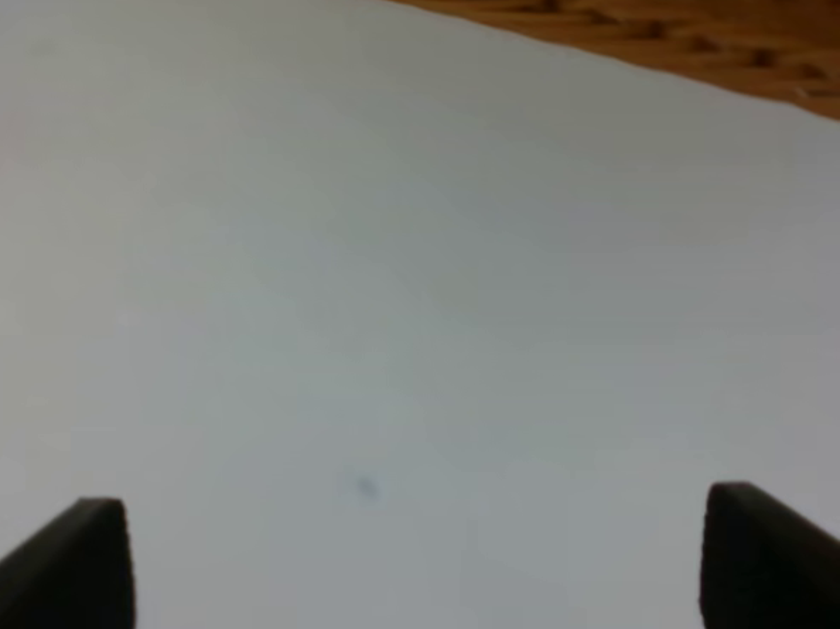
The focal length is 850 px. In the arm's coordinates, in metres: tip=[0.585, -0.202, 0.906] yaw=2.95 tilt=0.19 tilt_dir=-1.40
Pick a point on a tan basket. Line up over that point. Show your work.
Tan basket: pixel (747, 33)
Where the gripper would land: (433, 302)
Offset right in the picture ≈ 0.082 m
Offset up in the picture ≈ 0.081 m
Picture right, in the arm's axes = (cos(yaw), sin(yaw)) = (cos(2.95), sin(2.95)) = (-0.982, 0.190)
Picture up, in the arm's axes = (-sin(yaw), cos(yaw)) = (-0.190, -0.982)
Move = offset right · picture right + offset up · picture up = 0.082 · (-0.982, 0.190) + 0.081 · (-0.190, -0.982) = (-0.096, -0.064) m
New position = tip + move = (0.585, -0.202) + (-0.096, -0.064) = (0.489, -0.266) m
Distance to move = √((-0.096)² + (-0.064)²) = 0.115 m
Lined up before the move (within 0.02 m)? 0.115 ≥ 0.02, so no
